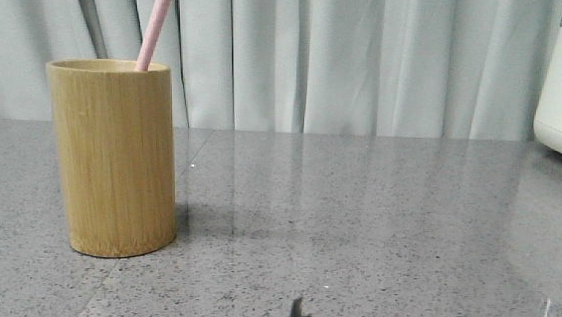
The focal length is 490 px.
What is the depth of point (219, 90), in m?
0.744
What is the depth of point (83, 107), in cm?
31.5
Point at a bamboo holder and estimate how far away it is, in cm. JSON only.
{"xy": [114, 158], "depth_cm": 32.9}
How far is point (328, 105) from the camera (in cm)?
75.1
